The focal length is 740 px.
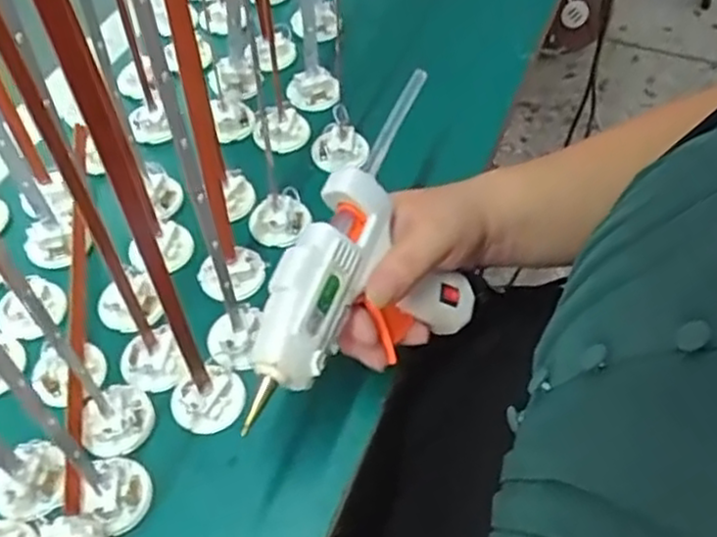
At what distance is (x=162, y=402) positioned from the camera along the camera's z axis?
402 millimetres

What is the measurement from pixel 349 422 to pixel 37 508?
161 mm

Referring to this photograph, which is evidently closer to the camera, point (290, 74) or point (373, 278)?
point (373, 278)

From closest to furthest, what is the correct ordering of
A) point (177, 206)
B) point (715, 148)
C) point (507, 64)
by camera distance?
point (715, 148)
point (177, 206)
point (507, 64)

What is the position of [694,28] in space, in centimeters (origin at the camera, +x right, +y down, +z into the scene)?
(76.4, -54.4, 167.1)

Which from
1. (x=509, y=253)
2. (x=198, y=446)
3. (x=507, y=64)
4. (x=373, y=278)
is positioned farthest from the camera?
(x=507, y=64)

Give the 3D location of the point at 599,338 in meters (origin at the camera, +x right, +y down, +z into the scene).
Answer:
(0.093, 0.027, 0.284)

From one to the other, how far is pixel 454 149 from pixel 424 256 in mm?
167

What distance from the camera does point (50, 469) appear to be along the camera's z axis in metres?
0.37

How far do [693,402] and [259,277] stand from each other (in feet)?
0.91

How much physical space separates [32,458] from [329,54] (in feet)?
1.18

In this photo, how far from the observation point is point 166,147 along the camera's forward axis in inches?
20.28

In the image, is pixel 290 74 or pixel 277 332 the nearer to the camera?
pixel 277 332

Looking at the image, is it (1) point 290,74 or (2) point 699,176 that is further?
(1) point 290,74

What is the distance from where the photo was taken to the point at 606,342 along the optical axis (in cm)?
27.9

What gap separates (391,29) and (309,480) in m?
0.37

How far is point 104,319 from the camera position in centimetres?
42.5

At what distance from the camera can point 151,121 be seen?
1.681 ft

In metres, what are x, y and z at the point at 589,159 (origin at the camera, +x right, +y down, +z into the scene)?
(0.135, -0.064, 0.430)

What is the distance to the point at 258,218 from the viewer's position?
465 mm

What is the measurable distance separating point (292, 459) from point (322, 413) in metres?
0.03

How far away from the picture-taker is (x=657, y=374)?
0.25 m

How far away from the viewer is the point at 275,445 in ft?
1.27
